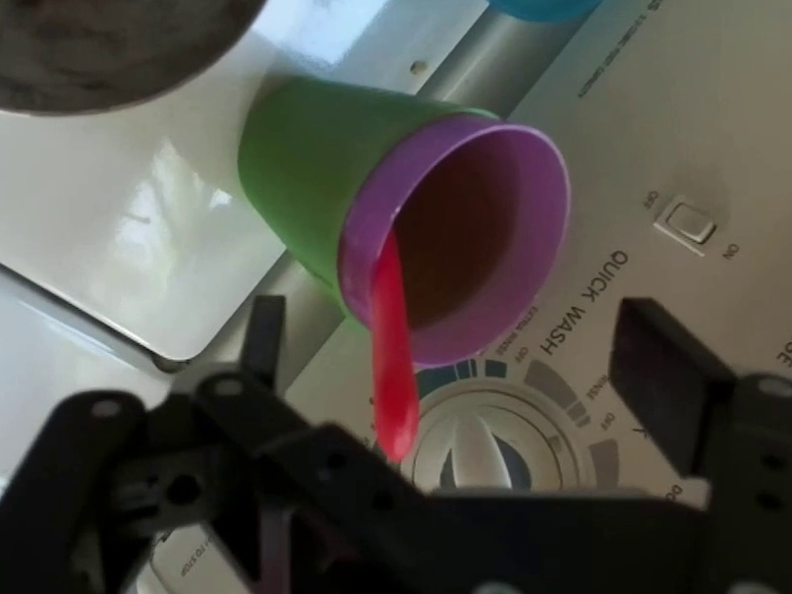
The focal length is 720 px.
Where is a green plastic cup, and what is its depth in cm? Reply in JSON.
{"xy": [313, 154], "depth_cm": 22.3}
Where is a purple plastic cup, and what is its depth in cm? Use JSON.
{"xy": [534, 212], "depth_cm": 23.3}
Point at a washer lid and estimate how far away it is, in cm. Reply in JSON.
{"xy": [43, 222], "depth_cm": 24.8}
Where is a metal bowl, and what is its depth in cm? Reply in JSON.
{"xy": [92, 60], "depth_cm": 18.5}
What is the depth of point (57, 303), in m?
0.27
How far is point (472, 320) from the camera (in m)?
0.24
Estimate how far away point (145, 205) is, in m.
0.26
